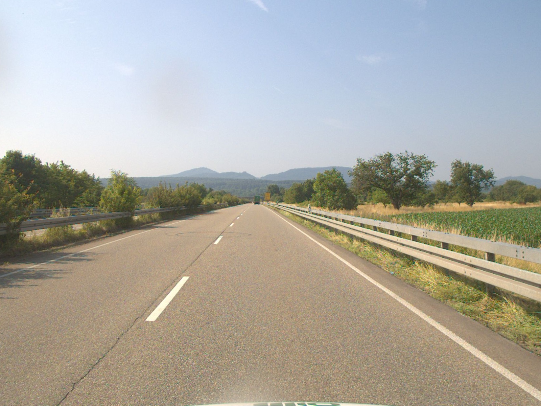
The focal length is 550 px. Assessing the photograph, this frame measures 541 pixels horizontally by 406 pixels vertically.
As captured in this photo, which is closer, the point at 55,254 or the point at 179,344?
the point at 179,344

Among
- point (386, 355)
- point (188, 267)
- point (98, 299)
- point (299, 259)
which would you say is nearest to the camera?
point (386, 355)

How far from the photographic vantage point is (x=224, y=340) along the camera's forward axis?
597cm

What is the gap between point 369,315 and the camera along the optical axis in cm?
737

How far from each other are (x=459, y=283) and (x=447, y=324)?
9.11ft

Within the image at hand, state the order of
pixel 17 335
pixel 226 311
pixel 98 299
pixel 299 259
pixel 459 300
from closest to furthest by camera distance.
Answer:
pixel 17 335, pixel 226 311, pixel 98 299, pixel 459 300, pixel 299 259

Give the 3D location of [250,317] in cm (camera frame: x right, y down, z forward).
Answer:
(-26, 141, 706)

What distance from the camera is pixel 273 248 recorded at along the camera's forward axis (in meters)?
17.3

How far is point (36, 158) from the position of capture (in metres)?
79.5

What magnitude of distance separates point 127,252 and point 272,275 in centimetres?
615

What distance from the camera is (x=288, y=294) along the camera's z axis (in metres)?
8.96

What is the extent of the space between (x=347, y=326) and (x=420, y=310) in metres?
1.53

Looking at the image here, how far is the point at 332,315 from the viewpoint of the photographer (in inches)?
293

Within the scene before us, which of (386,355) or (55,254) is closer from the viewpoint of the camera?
(386,355)

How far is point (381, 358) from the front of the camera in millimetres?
5399

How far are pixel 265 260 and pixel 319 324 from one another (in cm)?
711

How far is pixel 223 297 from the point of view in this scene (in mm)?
8650

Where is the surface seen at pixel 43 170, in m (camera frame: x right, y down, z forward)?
(-32.56, -4.41, 78.16)

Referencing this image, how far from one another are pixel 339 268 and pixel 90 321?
22.3ft

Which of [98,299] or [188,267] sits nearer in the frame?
[98,299]

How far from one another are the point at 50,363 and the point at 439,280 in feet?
22.8

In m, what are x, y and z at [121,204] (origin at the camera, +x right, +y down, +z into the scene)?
(-7.58, 0.06, 27.76)

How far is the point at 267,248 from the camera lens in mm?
16967
